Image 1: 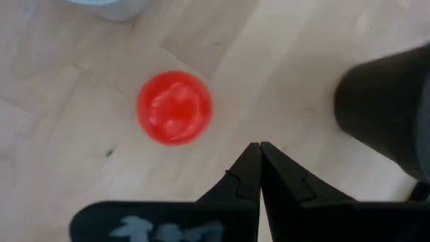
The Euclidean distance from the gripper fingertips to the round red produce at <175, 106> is seventy-two millimetres.
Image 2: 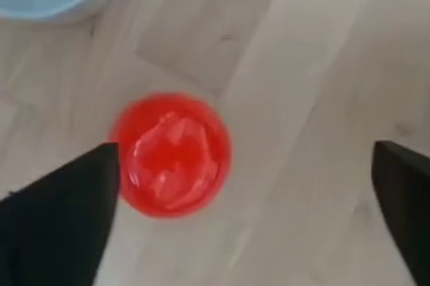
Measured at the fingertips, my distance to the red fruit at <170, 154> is sixty-three millimetres.
